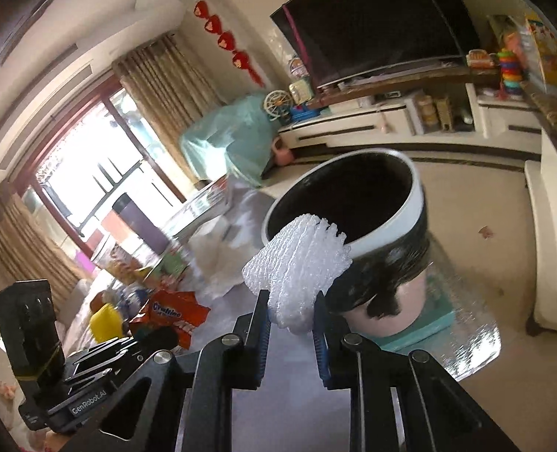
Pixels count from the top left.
Input: how far past the surface at (193, 122) is the surface at (124, 145), depth-wise
A rough figure will do. Answer in a sentence.
Output: The surface at (124, 145) sits 0.4 meters further back.
Input: What's the depth of the surface at (361, 130) in this frame? A rough figure will do. Answer in a sentence.
Output: It's 1.2 meters away.
Input: ok so the surface at (362, 70) and the surface at (230, 167), which one is further away from the camera in this shot
Answer in a sentence.
Output: The surface at (230, 167) is further away.
Input: Of the surface at (286, 101) and the surface at (368, 355), which lies nearer to the camera? Answer in a sentence.
Output: That's the surface at (368, 355).
Input: How far is the surface at (124, 145) located from the surface at (368, 355)? A rough figure will do. Answer in a sentence.
Output: The distance is about 3.6 meters.
